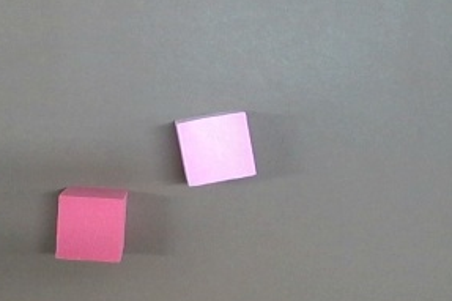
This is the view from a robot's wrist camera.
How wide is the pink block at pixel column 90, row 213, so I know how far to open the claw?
Approx. 0.062 m.
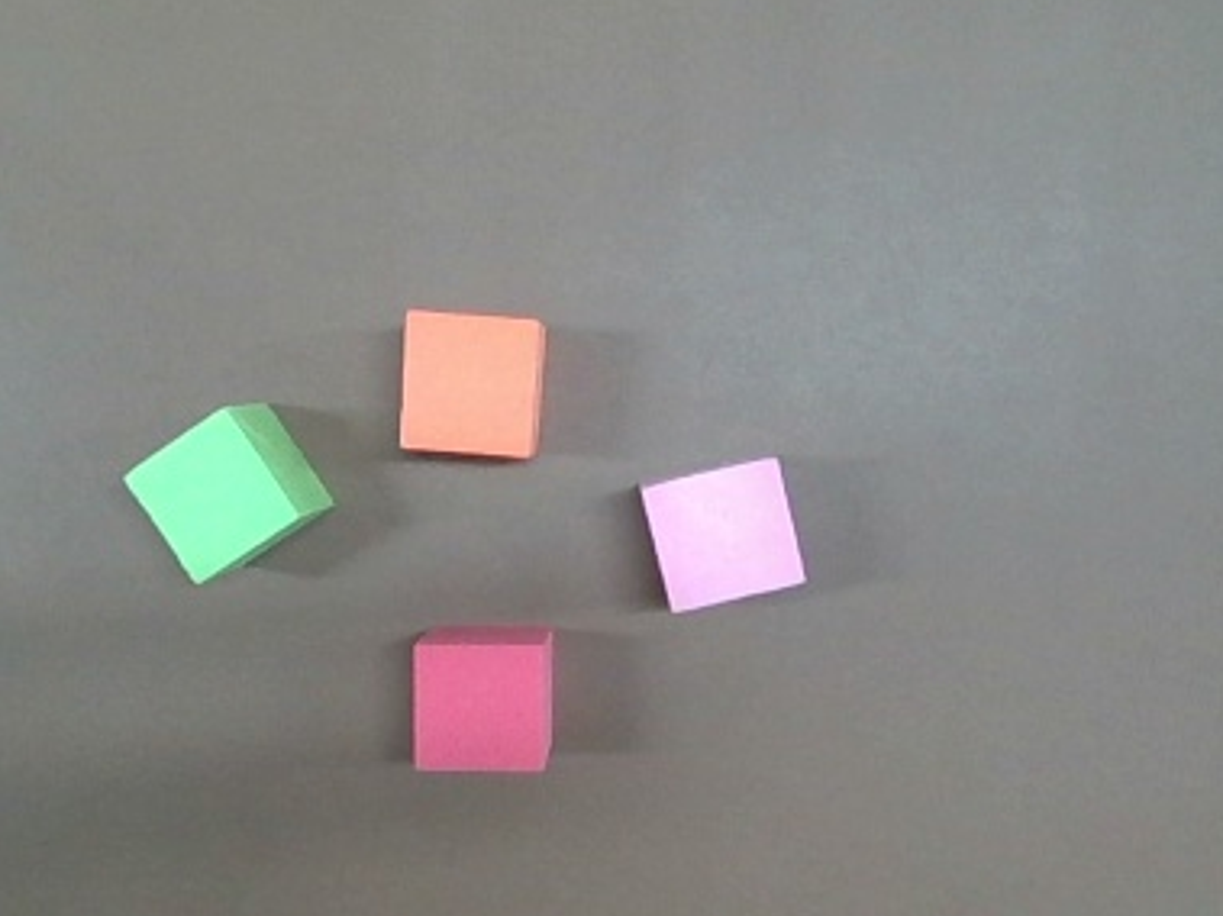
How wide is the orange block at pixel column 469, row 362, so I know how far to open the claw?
Approx. 0.061 m.
